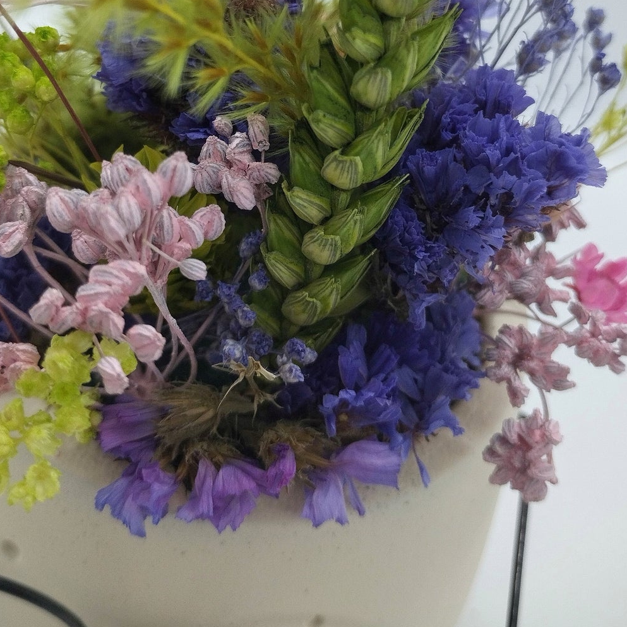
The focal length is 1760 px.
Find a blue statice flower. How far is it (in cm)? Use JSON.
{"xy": [477, 182], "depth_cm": 19.1}
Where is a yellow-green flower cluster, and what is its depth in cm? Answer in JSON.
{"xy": [39, 425], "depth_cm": 18.0}
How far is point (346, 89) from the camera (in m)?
0.178
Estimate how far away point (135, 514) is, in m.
0.197
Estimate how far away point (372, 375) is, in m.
0.207
